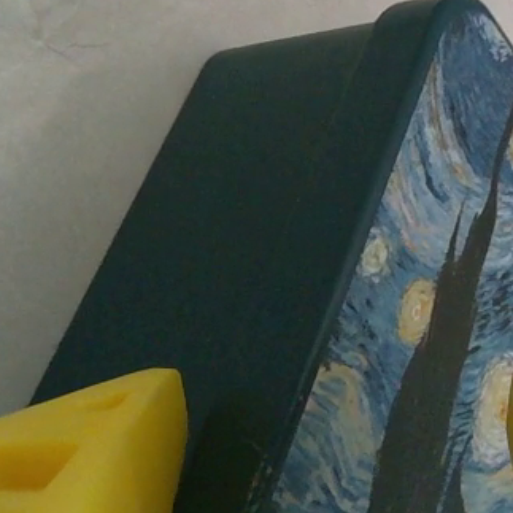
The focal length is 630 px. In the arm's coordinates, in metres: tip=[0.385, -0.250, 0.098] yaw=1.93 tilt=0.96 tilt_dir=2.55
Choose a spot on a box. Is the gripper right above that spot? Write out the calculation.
Box: at (321, 307)
Where the gripper would land: (344, 400)
Offset right in the picture ≈ -0.003 m
Offset up in the picture ≈ 0.014 m
Picture right, in the arm's axes = (cos(yaw), sin(yaw)) = (cos(1.93), sin(1.93)) = (-0.352, 0.936)
Picture up, in the arm's axes = (-sin(yaw), cos(yaw)) = (-0.936, -0.352)
Move = offset right * picture right + offset up * picture up = -0.003 * (-0.352, 0.936) + 0.014 * (-0.936, -0.352) = (-0.012, -0.008) m
New position = tip + move = (0.385, -0.250) + (-0.012, -0.008) = (0.373, -0.258) m
Distance to move = sqrt((-0.012)^2 + (-0.008)^2) = 0.014 m
Lined up (within 0.02 m)? 0.014 < 0.02, so yes
